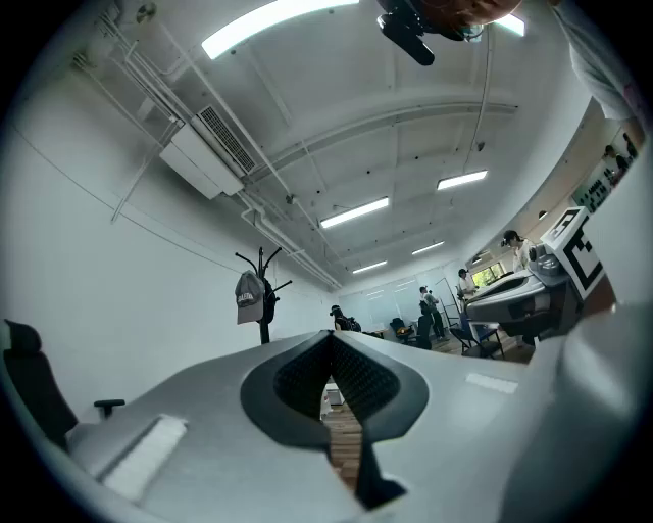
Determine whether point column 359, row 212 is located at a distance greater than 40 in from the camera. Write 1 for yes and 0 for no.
1
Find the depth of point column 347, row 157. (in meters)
~2.272 m
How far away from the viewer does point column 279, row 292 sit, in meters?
~2.798 m
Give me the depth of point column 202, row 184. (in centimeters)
~139.8 cm
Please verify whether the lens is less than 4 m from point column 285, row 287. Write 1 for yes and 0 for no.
1
